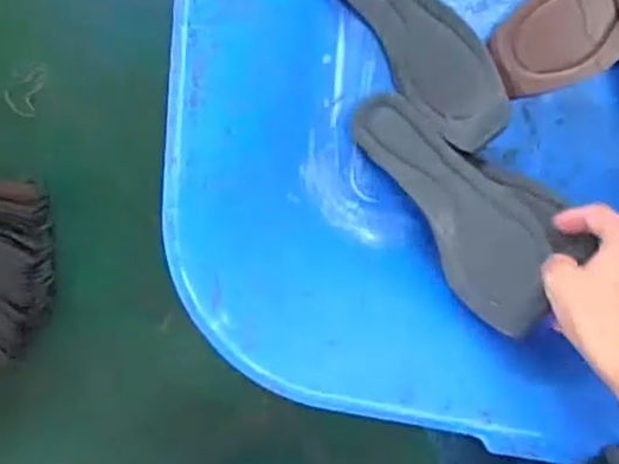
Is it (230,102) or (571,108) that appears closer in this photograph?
(230,102)

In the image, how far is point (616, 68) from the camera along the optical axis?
590 mm

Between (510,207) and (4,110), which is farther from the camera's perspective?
(4,110)

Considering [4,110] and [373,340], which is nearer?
[373,340]

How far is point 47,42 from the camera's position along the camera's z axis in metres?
1.063

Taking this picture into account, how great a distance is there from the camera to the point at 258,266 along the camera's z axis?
0.543 metres

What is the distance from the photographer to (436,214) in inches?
22.80

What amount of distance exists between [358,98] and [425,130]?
0.061 meters

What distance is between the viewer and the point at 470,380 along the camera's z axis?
0.522 meters

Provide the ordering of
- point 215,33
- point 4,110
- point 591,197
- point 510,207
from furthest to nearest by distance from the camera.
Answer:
1. point 4,110
2. point 591,197
3. point 510,207
4. point 215,33

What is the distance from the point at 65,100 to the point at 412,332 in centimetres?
71.7

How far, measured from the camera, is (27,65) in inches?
40.90

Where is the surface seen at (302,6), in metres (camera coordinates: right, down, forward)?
(-0.005, -0.173, 0.576)

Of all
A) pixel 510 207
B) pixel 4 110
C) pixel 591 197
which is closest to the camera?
pixel 510 207

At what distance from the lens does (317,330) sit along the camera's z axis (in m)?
0.534

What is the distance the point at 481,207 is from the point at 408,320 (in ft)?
0.325

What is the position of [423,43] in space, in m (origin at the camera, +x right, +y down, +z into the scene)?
(0.090, -0.150, 0.604)

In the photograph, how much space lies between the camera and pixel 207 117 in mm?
508

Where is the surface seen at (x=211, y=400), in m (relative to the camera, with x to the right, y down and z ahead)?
(-0.152, 0.256, 1.201)

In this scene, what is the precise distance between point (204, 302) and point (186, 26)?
0.586 feet

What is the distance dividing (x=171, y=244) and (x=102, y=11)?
0.687 m

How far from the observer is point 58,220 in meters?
1.150

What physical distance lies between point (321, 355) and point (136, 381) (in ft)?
2.579
